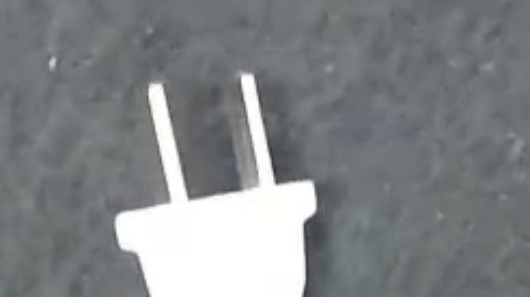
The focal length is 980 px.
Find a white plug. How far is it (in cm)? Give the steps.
Position in the image: (220, 257)
Opposite edges: (146, 278), (303, 287)
Apparent size = sqrt((303 - 146)^2 + (287 - 278)^2) = 157 px
Actual size ≈ 2.0 cm
Distance from the camera = focal length * actual size / apparent size = 980 * 2.0 / 157 = 12.5 cm
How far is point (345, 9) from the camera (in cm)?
12.9
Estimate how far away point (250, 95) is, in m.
0.129
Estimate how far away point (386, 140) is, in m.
0.131
